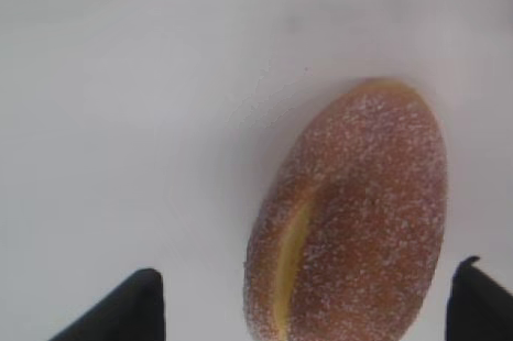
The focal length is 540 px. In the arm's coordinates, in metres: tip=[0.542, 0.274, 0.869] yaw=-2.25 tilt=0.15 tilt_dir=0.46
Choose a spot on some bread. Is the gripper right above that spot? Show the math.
Bread: at (345, 244)
Going straight down, the gripper lands at: (324, 225)
Offset right in the image: about 0.007 m
Offset up in the image: about -0.005 m
Image right, in the arm's axes = (cos(yaw), sin(yaw)) = (cos(-2.25), sin(-2.25)) = (-0.628, -0.778)
Image up, in the arm's axes = (-sin(yaw), cos(yaw)) = (0.778, -0.628)
Move = offset right * image right + offset up * image up = 0.007 * (-0.628, -0.778) + (-0.005) * (0.778, -0.628) = (-0.008, -0.002) m
New position = tip + move = (0.542, 0.274) + (-0.008, -0.002) = (0.534, 0.272) m
Length of the move = sqrt((-0.008)^2 + (-0.002)^2) = 0.008 m
Lined up (within 0.02 m)? 0.008 < 0.02, so yes
